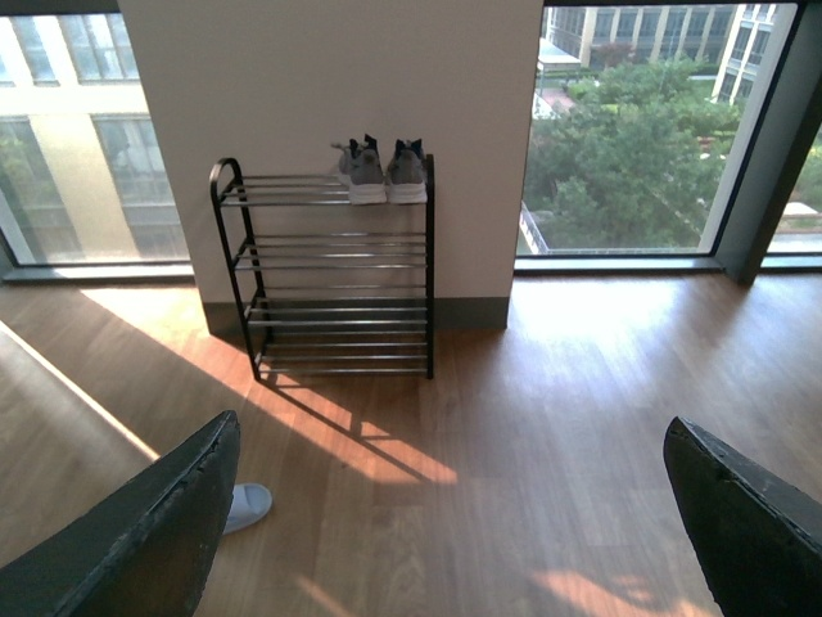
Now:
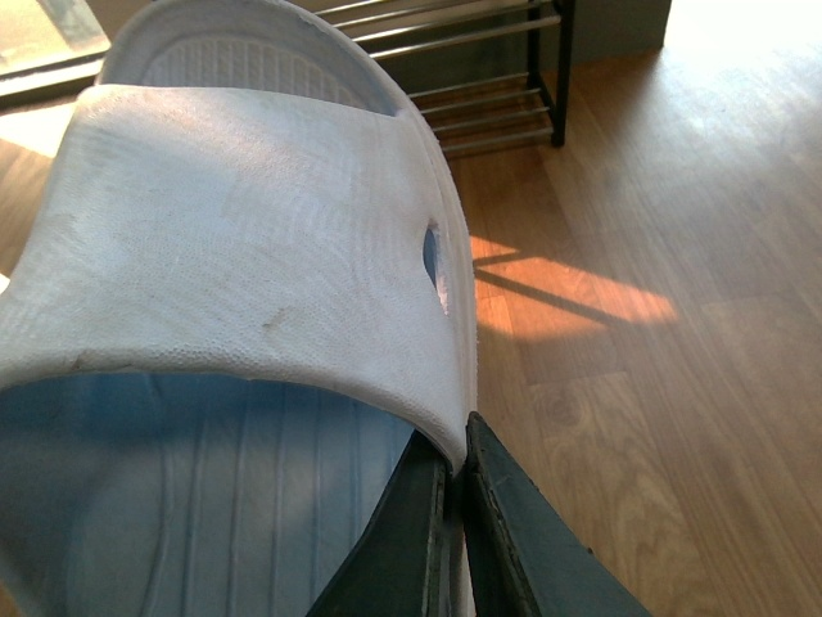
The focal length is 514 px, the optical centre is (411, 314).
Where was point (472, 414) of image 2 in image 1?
on the gripper
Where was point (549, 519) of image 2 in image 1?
on the gripper
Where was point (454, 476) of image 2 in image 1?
on the gripper
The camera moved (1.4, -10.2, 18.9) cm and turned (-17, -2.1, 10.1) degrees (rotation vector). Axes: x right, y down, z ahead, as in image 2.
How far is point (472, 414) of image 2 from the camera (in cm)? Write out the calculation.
Same point in image 1: it moves with the camera, so can't triangulate
Estimated depth ≈ 8.9 cm
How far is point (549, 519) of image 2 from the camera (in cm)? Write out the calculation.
Same point in image 1: it moves with the camera, so can't triangulate
Estimated depth ≈ 7.0 cm
